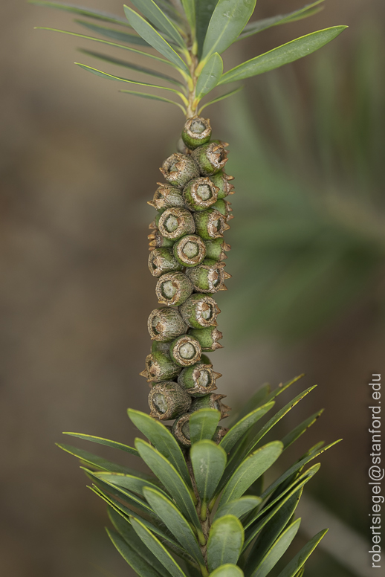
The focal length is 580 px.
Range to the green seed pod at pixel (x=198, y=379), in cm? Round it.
That's 9 cm.
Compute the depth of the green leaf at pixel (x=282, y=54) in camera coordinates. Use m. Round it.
Close to 0.09 m.
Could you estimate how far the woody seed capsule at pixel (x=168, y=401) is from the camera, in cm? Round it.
9 cm from the camera.
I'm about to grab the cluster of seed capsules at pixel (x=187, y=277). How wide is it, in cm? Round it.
I'd say 1 cm.
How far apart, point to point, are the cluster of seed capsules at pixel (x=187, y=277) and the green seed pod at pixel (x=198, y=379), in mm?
About 16 mm.
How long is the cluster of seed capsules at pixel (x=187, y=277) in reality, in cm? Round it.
My estimate is 5 cm.
